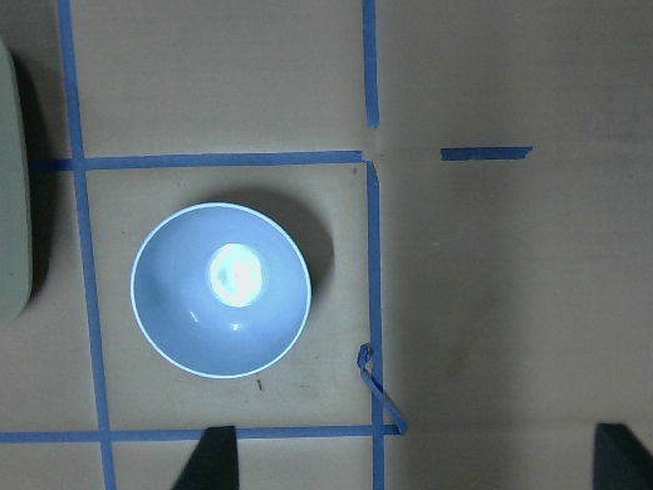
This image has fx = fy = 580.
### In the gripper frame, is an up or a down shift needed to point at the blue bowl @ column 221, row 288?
down

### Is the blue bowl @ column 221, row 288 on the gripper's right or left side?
left

